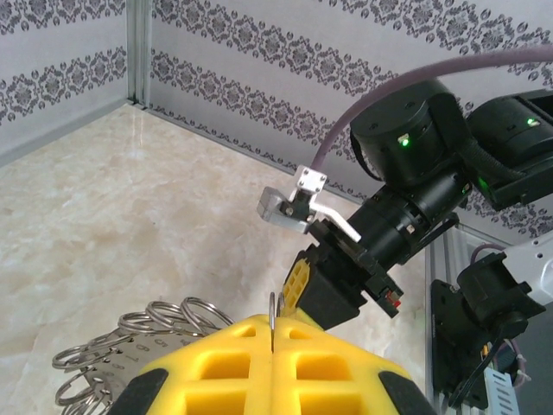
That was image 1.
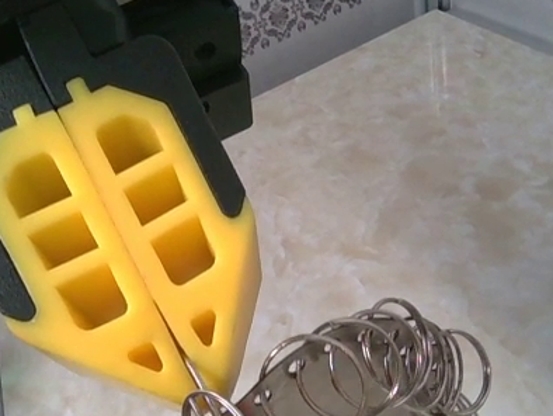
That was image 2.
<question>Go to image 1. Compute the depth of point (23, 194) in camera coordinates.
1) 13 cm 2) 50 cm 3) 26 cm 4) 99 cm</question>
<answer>2</answer>
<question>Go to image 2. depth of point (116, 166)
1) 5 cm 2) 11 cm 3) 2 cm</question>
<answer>2</answer>
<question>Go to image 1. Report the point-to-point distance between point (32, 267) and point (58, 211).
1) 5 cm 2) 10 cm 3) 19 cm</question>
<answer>2</answer>
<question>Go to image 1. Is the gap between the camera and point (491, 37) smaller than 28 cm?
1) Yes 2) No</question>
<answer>2</answer>
